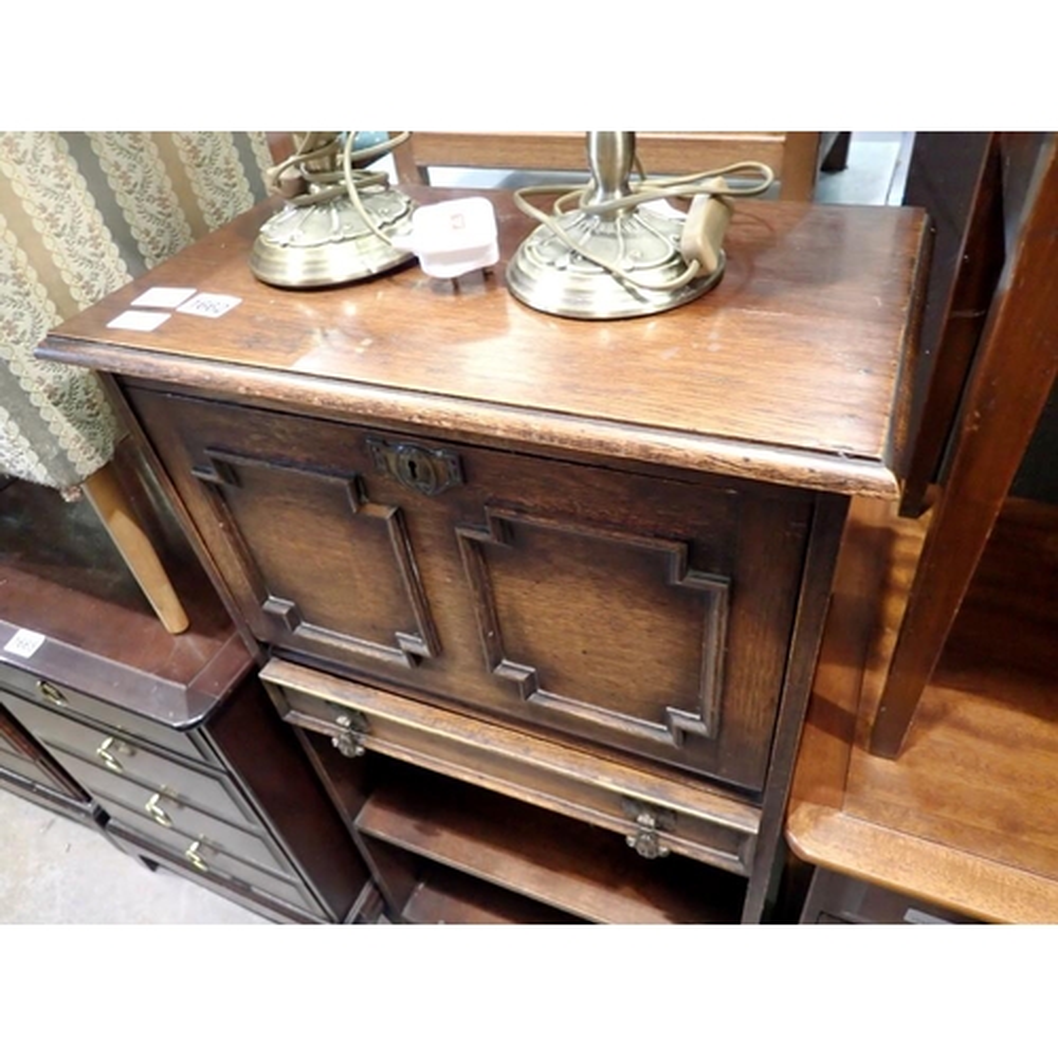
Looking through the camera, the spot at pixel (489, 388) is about 71 centimeters away.
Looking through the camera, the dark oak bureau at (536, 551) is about 80 centimeters away.
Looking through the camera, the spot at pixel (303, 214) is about 87 centimeters away.
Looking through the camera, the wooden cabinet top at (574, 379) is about 70 centimeters away.
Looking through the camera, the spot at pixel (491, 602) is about 87 centimeters away.
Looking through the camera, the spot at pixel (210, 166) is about 106 centimeters away.
